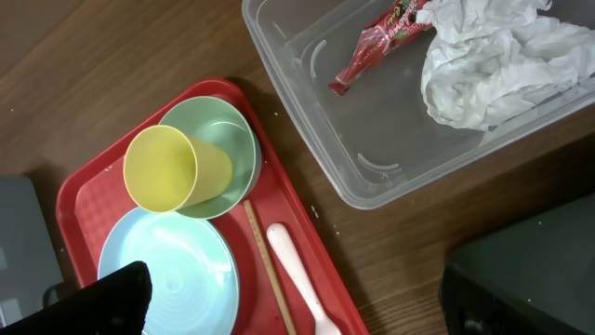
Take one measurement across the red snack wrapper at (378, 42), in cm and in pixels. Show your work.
Real span ≈ 3.2 cm
Edge pixels: (365, 26), (386, 53)
Span in the image = sqrt((386 - 365)^2 + (53 - 26)^2) = 34 px
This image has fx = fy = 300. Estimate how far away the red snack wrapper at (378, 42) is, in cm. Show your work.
Depth = focal length * real span / span in the image = 300 * 3.2 / 34 = 28.2 cm
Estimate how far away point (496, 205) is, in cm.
26.3
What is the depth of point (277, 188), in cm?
31.5
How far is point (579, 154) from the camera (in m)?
0.247
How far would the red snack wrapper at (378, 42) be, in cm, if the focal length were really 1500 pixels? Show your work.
Depth = focal length * real span / span in the image = 1500 * 3.2 / 34 = 141.2 cm
